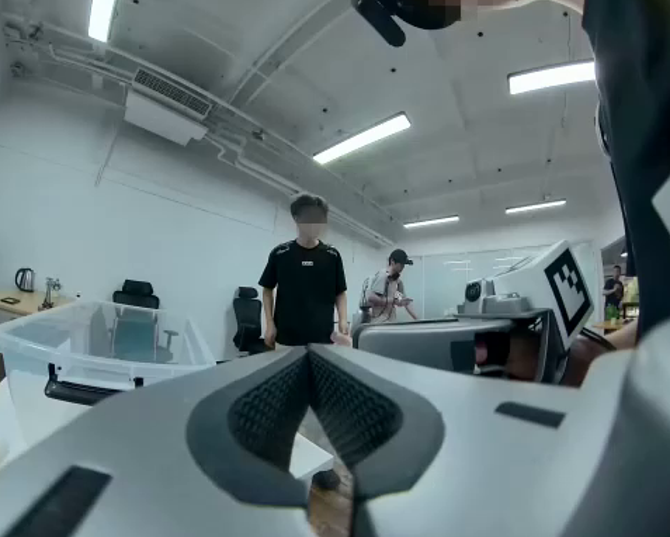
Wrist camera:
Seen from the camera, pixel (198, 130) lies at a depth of 1.789 m.
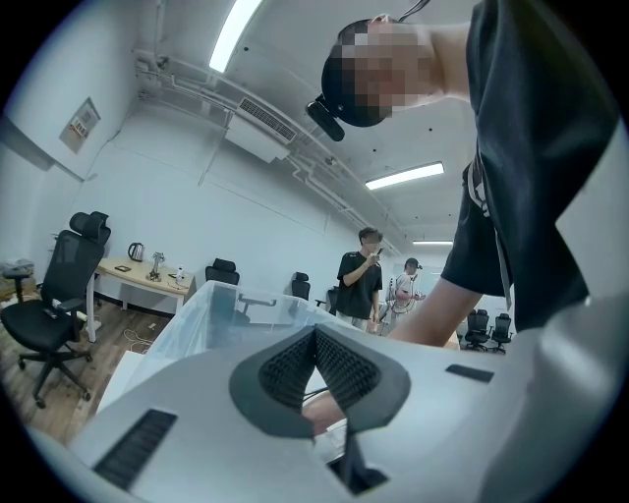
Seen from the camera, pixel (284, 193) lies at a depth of 2.741 m.
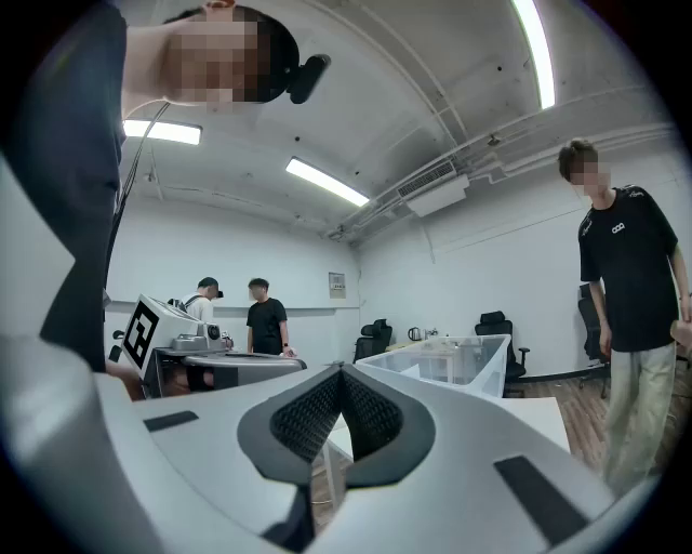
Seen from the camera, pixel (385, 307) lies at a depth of 3.260 m.
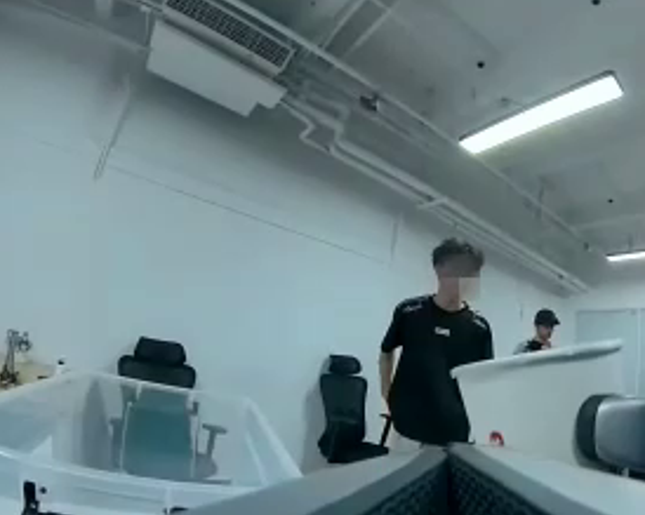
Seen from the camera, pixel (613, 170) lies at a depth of 3.173 m.
